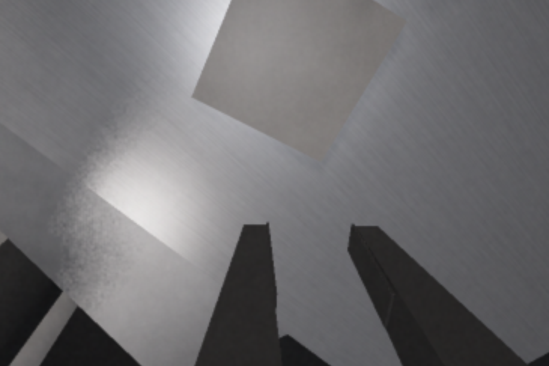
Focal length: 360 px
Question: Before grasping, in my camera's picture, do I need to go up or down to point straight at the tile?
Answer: up

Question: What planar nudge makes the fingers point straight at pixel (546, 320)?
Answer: 22 cm right, 15 cm down

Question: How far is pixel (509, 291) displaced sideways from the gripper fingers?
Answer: 18 cm right

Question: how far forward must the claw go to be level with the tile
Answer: 11 cm

